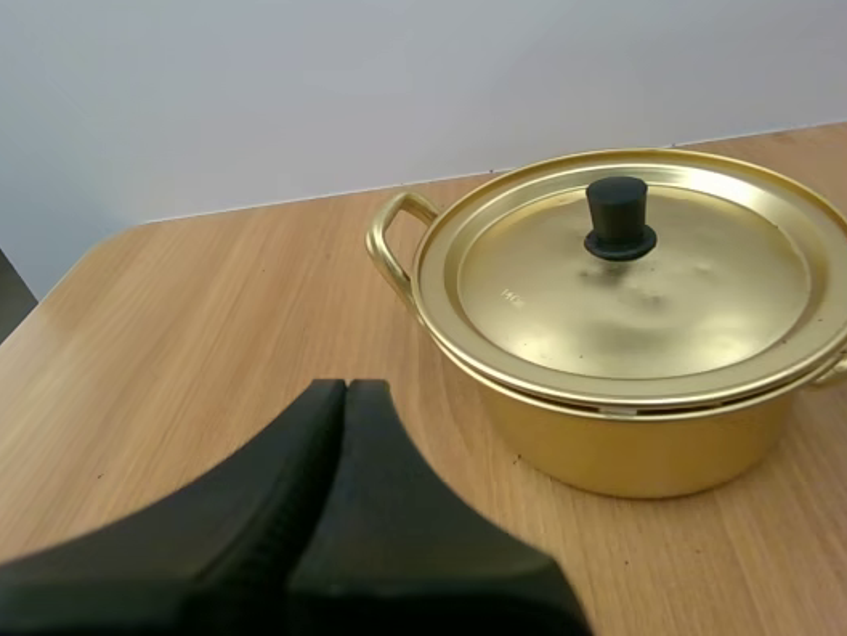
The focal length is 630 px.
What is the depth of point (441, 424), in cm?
28.2
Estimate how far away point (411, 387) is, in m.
0.306
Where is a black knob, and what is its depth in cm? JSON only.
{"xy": [621, 235], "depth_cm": 23.2}
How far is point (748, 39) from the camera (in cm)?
42.2
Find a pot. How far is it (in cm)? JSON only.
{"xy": [639, 305], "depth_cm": 21.5}
